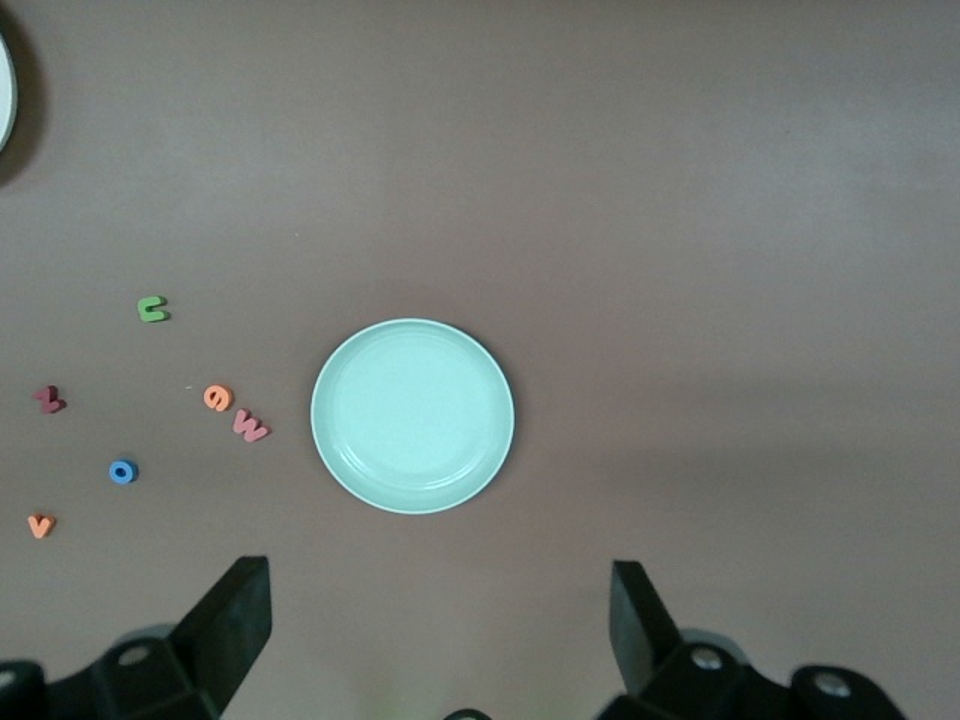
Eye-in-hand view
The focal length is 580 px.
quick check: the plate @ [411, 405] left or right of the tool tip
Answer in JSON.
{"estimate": "left"}
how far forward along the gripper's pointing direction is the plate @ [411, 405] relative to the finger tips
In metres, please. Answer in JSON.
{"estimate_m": 0.420}
